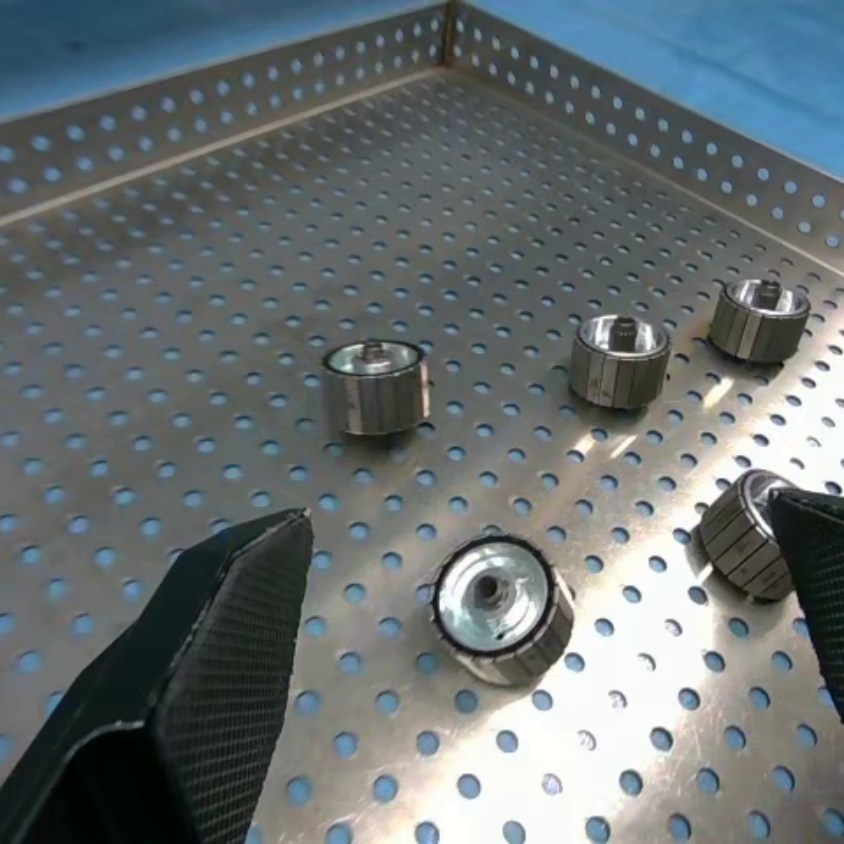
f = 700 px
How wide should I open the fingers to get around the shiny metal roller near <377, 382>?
Approx. 3.6 centimetres
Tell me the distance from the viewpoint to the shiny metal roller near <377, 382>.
Approx. 23.7 centimetres
